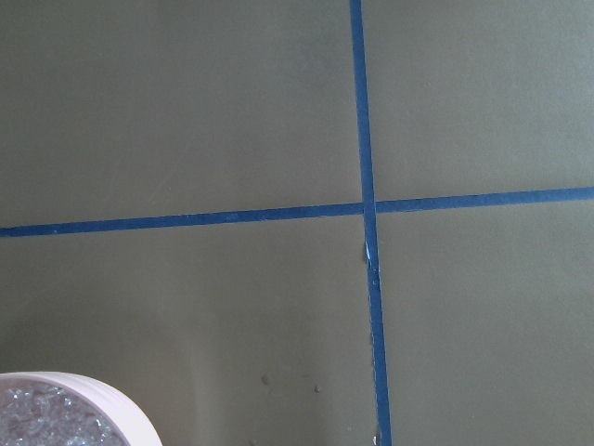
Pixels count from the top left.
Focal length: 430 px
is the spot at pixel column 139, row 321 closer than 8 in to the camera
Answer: No
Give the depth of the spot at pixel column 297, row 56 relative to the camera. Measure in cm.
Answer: I'd estimate 39.3 cm.
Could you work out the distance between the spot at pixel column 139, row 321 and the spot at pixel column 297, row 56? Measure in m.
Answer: Roughly 0.279 m.
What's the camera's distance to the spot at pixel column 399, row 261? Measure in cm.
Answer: The depth is 36.6 cm.
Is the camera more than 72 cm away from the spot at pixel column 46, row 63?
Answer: No
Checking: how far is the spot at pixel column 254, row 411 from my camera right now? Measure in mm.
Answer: 366 mm.
